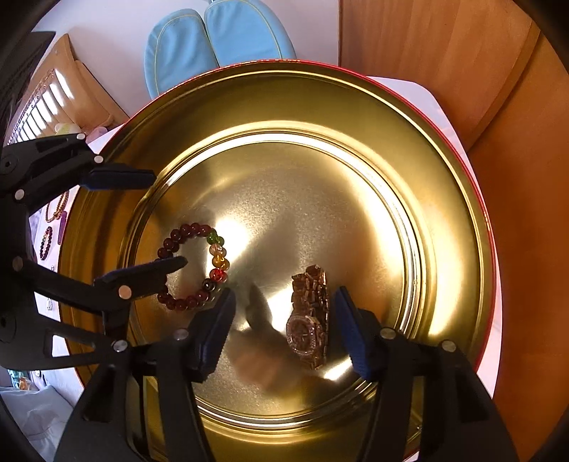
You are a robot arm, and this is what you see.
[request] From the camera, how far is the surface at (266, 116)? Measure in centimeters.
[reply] Approx. 16.6 centimeters.
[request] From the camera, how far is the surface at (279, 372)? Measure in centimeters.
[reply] Approx. 12.9 centimeters.
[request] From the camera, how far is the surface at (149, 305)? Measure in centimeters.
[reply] Approx. 15.3 centimeters.
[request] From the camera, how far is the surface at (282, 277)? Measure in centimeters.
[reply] Approx. 14.9 centimeters.
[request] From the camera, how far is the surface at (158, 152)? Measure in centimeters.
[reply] Approx. 15.8 centimeters.
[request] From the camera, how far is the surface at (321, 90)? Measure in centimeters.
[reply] Approx. 12.7 centimeters.
